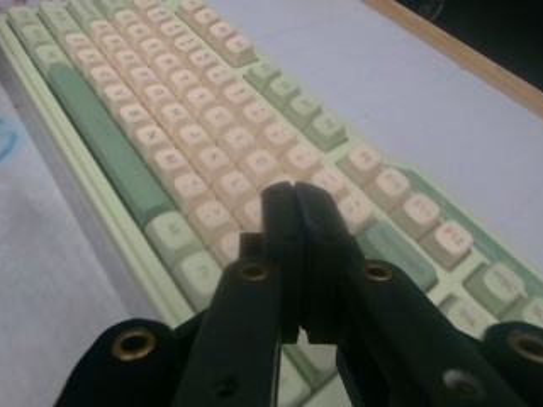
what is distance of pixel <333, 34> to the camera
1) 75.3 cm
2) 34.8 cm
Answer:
2)
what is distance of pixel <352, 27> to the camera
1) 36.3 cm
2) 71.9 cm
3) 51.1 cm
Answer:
1)
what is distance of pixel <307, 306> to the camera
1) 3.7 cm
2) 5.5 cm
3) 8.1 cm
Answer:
3)
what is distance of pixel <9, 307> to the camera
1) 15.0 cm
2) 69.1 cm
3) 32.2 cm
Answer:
1)
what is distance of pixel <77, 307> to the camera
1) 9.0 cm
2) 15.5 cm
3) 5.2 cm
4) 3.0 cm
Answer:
2)
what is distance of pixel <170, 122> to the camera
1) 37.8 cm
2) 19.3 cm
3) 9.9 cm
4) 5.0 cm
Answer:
2)
